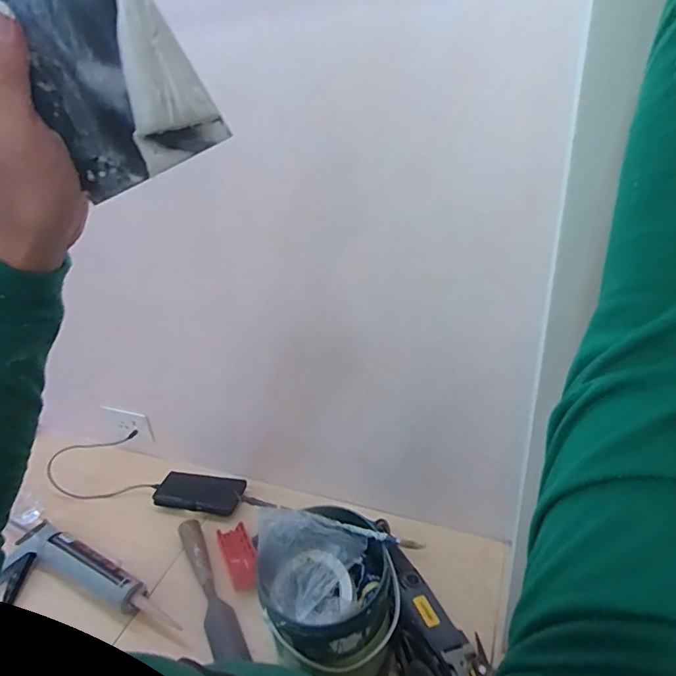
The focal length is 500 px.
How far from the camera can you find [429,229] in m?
0.71

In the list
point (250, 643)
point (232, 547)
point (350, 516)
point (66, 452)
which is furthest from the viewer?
point (66, 452)

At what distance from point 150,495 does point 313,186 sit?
26.63 inches

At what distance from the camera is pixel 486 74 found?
578 mm

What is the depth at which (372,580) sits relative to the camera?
2.086 feet

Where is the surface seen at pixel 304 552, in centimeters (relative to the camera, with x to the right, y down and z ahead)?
(-4.4, 28.1, 65.8)

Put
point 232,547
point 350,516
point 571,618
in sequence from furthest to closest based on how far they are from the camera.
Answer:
1. point 232,547
2. point 350,516
3. point 571,618

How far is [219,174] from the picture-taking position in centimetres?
72.7

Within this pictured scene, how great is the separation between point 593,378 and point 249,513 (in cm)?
80.4

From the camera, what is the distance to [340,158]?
705 millimetres

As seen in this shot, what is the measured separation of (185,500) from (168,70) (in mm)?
846

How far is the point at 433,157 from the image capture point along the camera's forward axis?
2.177 ft

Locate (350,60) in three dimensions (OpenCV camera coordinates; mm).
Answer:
(16, -348, 629)

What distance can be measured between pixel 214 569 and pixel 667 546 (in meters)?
0.80

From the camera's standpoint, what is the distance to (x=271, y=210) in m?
0.77

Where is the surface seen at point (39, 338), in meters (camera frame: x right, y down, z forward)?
(-0.201, 0.001, 0.338)

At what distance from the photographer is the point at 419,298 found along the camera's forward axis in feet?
2.50

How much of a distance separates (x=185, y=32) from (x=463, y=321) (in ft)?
1.75

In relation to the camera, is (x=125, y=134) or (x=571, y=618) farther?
(x=125, y=134)

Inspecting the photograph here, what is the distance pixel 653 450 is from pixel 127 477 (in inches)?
42.41

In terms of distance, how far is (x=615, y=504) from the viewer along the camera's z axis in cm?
19.8

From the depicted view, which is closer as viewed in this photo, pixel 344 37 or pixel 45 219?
pixel 45 219

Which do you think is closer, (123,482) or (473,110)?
(473,110)
